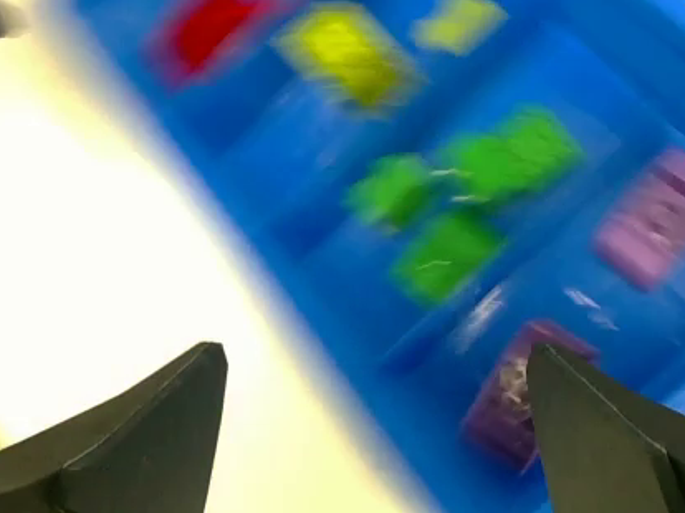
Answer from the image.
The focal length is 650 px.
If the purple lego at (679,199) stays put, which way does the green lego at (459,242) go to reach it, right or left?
right
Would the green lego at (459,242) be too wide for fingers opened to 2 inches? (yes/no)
no
